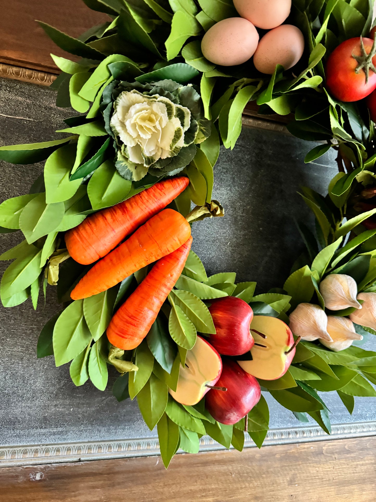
Prompt: The ornamental cabbage less wide than 5 cm?
Response: No.

Prompt: Before I do anything, I need to know how wide the white cabbage center is.
Response: Approx. 6.8 cm.

Prompt: Which of the white cabbage center or the faux fruit at pixel column 198, row 373 is the shorter distance from the camera?
Response: The white cabbage center.

Prompt: What width must the gripper clear to close on the faux fruit at pixel column 198, row 373?
Response: Approx. 6.6 cm.

